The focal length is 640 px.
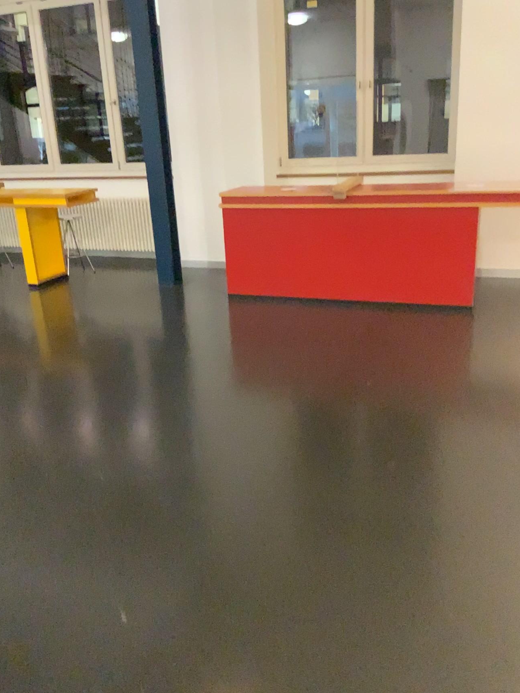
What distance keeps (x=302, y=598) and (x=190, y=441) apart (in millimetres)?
1178

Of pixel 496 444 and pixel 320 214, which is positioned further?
pixel 320 214

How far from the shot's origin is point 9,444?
3.12m

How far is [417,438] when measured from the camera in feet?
9.82

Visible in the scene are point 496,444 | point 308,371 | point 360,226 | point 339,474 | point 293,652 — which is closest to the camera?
point 293,652

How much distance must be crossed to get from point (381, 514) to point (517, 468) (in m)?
0.68

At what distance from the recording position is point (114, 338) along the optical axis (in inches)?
178

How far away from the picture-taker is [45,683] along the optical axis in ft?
5.87

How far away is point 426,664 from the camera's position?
1.78 meters

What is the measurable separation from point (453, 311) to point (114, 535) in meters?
3.29

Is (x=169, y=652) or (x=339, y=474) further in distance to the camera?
(x=339, y=474)

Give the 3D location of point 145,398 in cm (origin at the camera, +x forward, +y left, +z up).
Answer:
(356, 63, -29)

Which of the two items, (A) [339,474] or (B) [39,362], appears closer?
(A) [339,474]

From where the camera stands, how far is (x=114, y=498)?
2.63m

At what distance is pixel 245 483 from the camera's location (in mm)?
2695

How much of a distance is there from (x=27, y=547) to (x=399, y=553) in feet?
4.39

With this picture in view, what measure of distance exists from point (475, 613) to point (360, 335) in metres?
2.58

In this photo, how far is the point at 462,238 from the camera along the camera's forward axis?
468 centimetres

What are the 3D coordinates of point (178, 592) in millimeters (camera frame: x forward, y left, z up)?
(2100, 264, -798)

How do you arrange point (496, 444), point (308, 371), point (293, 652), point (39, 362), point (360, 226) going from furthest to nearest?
1. point (360, 226)
2. point (39, 362)
3. point (308, 371)
4. point (496, 444)
5. point (293, 652)

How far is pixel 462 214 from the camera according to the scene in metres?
4.62

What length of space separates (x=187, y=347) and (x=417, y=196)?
2024mm

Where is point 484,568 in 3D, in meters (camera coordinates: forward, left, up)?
(2.13, -0.74, -0.73)
